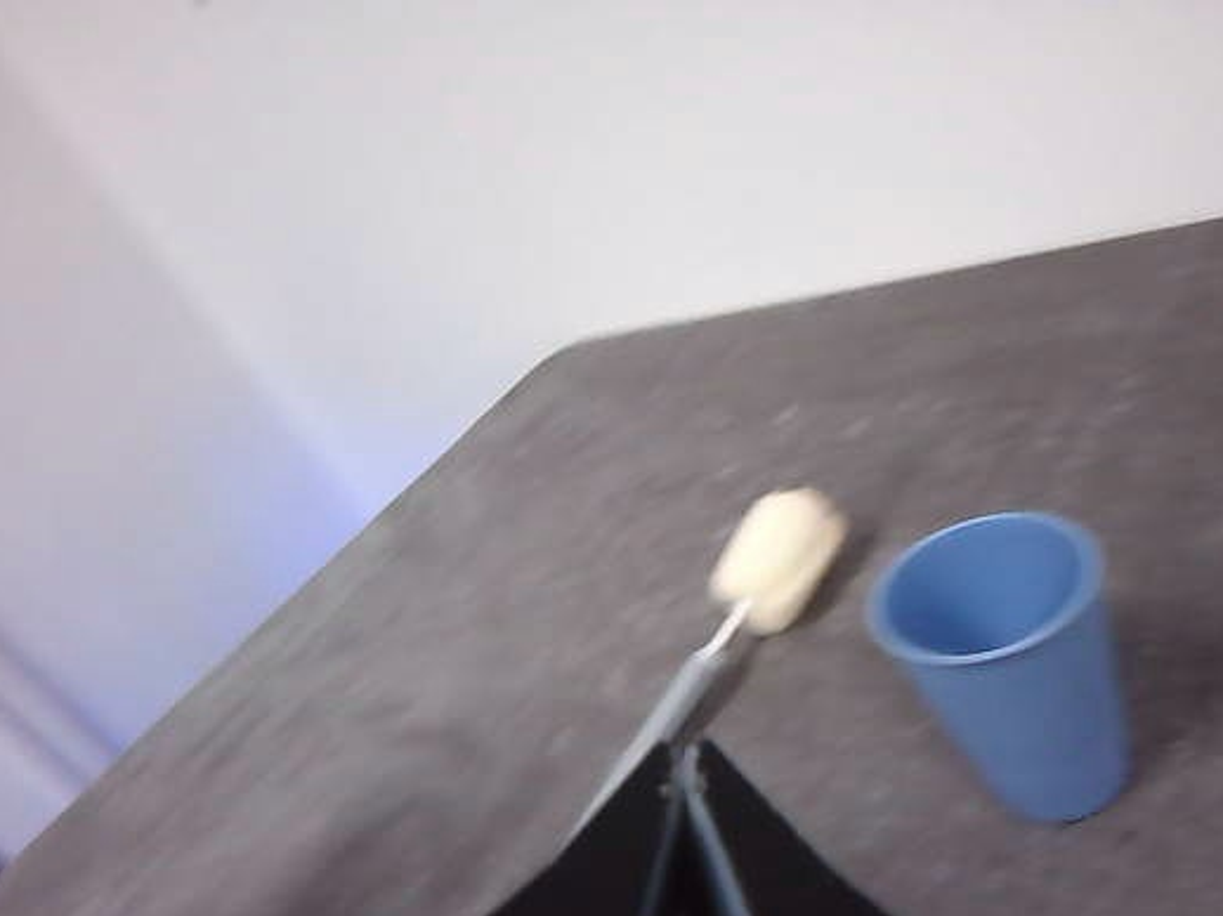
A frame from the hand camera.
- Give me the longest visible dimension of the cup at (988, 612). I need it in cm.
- 12.0 centimeters.
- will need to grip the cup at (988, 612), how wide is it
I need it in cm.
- 7.6 centimeters.
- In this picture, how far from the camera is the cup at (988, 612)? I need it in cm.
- 43.8 centimeters.
